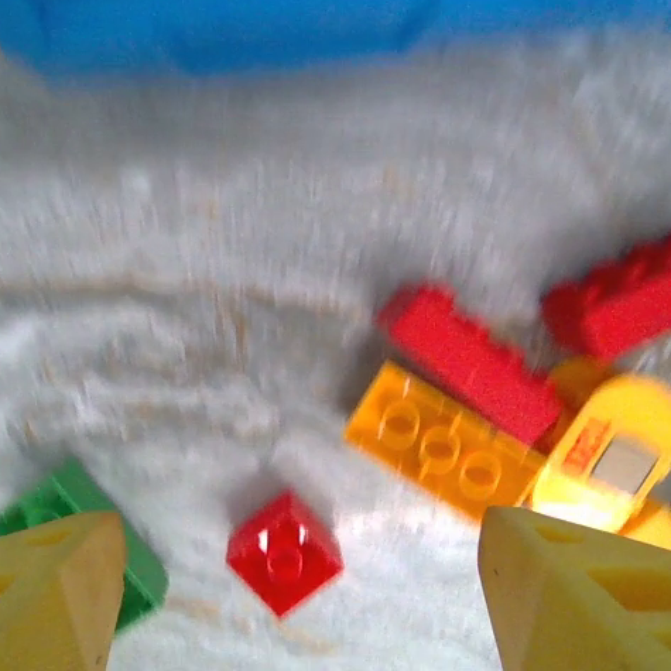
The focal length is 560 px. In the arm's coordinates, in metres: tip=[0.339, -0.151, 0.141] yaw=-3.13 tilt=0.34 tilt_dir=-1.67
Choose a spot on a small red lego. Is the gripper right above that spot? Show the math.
Small red lego: at (284, 551)
Going straight down, the gripper lands at: (286, 388)
Error right in the picture ≈ -0.001 m
Error up in the picture ≈ -0.056 m
Picture right, in the arm's axes = (cos(yaw), sin(yaw)) = (cos(-3.13), sin(-3.13)) = (-1.000, -0.012)
Picture up, in the arm's axes = (-sin(yaw), cos(yaw)) = (0.012, -1.000)
Move = error right · picture right + error up · picture up = -0.001 · (-1.000, -0.012) + (-0.056) · (0.012, -1.000) = (0.000, 0.056) m
Goal = tip + move = (0.339, -0.151) + (0.000, 0.056) = (0.339, -0.095) m
Length of the move = √(0.000² + 0.056²) = 0.056 m
Lined up (within 0.02 m)? 0.056 ≥ 0.02, so no
